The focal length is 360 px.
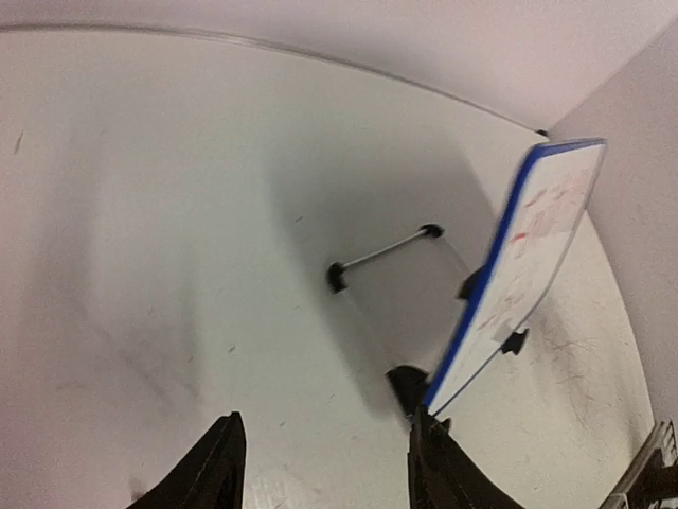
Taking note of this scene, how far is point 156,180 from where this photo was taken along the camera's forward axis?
275 mm

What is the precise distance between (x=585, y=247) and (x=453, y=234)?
394mm

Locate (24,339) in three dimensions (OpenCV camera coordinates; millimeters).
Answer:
(-205, 61, 176)

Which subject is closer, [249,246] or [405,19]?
[249,246]

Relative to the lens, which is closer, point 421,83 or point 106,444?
point 106,444

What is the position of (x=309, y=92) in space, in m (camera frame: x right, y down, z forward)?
(-0.025, -0.190, 0.413)

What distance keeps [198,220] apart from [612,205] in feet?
2.660

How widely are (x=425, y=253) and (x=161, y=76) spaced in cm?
34.1

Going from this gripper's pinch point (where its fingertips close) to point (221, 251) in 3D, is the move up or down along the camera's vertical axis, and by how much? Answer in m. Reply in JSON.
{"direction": "up", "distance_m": 0.049}

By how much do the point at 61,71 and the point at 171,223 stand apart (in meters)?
0.231

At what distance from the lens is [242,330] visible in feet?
0.826

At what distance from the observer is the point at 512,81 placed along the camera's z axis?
592 mm

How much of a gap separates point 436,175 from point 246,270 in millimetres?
288

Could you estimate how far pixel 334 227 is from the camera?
333 millimetres

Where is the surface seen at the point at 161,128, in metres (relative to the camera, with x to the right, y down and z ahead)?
(-0.158, -0.112, 0.301)

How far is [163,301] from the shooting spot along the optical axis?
0.772 ft

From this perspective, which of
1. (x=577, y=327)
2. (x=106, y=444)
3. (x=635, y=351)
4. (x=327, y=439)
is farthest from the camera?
(x=635, y=351)

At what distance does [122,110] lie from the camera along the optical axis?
290mm

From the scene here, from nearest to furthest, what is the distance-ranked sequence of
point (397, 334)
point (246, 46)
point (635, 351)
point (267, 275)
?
1. point (267, 275)
2. point (397, 334)
3. point (246, 46)
4. point (635, 351)

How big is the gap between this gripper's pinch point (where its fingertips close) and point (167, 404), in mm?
161

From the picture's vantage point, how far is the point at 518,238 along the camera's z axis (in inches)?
6.37

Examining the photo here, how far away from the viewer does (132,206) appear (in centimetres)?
25.6

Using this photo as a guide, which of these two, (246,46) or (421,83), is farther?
(421,83)

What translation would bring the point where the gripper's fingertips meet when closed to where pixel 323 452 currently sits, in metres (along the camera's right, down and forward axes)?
(-0.005, 0.095, 0.139)

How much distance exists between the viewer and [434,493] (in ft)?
0.242

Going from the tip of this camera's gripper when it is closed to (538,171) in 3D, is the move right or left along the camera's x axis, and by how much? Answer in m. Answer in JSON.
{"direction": "right", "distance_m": 0.092}

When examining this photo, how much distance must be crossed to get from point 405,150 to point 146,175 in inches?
12.09
